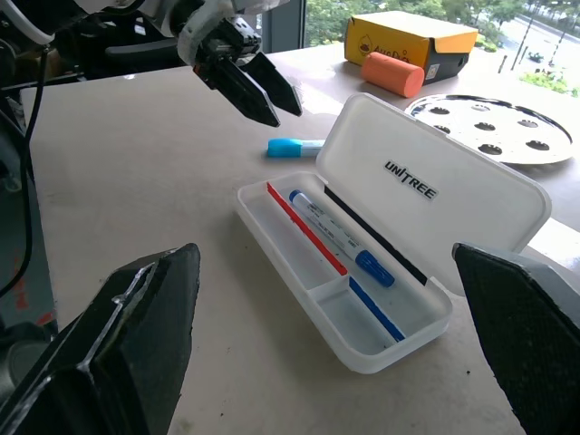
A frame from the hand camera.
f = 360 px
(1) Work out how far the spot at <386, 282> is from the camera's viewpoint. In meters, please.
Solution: 0.264 m
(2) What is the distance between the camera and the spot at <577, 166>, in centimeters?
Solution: 41.2 cm
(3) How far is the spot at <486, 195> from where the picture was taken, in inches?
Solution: 9.5 in
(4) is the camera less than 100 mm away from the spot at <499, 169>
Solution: no
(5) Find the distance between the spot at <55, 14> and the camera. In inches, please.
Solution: 11.6 in
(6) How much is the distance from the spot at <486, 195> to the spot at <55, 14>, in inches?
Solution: 14.5 in
